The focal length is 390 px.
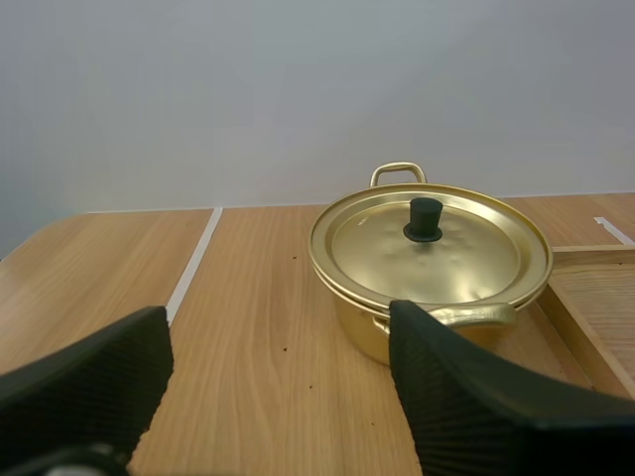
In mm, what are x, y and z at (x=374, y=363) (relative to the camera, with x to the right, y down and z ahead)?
(36, 92, 280)

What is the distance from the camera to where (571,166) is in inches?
18.28

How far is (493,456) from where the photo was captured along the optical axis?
61 millimetres

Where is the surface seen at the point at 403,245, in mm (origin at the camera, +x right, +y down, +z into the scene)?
(56, 6, 273)

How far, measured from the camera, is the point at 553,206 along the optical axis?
18.21 inches

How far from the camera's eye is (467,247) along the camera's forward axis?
268mm

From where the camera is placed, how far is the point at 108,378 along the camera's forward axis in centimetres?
8.7

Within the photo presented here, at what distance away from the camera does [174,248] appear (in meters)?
0.429

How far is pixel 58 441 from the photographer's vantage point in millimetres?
71

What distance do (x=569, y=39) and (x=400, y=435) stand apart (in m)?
0.414

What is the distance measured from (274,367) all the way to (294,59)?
0.310 meters

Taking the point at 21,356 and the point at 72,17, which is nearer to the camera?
the point at 21,356

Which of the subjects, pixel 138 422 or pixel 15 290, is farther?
pixel 15 290

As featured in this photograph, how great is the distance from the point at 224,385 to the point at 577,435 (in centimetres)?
25.6

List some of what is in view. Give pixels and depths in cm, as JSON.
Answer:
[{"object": "pot", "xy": [359, 321], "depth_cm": 25.4}, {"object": "black knob", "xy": [426, 219], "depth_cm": 26.8}, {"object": "bench", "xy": [239, 288], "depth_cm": 36.4}]

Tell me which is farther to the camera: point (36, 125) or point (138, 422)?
point (36, 125)

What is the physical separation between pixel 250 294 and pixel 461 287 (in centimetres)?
19.4

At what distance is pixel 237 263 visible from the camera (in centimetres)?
39.9
